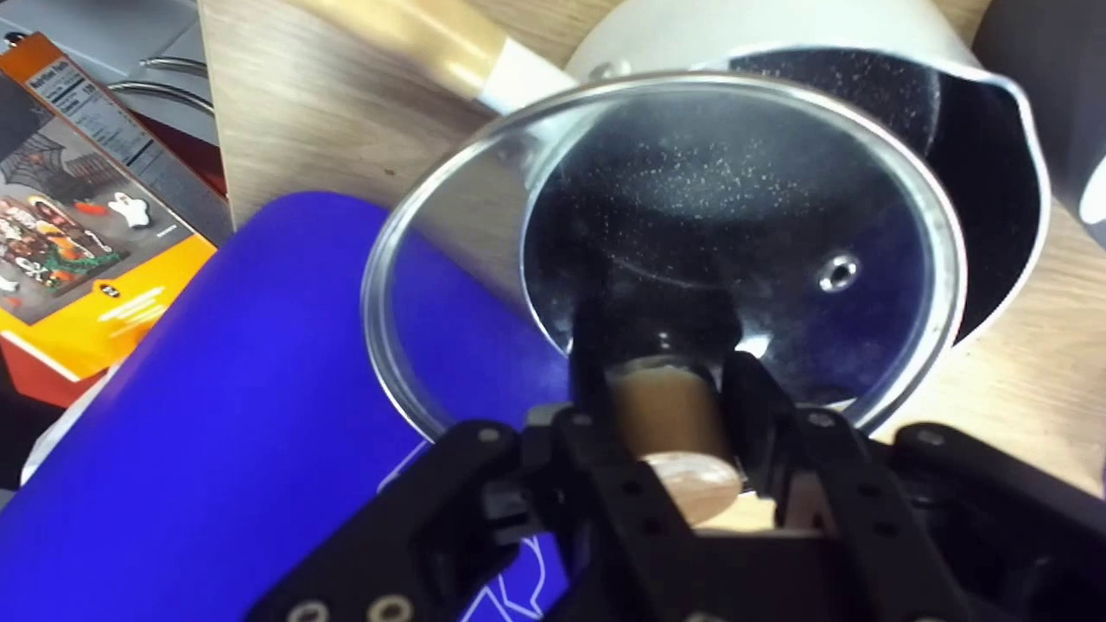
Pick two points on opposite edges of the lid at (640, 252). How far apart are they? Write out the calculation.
True span ≈ 13.6 cm
Endpoints: (370, 257), (963, 248)
Apparent span = √((963 − 370)² + (257 − 248)²) = 593 px
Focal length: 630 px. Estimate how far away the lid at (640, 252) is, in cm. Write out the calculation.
Distance from the camera = focal length × true span ÷ apparent span = 630 × 13.6 ÷ 593 = 14.4 cm
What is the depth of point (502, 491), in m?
0.113
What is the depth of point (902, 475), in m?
0.118
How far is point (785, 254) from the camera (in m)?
0.162
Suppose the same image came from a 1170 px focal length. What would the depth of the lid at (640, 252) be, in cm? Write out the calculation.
Distance from the camera = focal length × true span ÷ apparent span = 1170 × 13.6 ÷ 593 = 26.8 cm
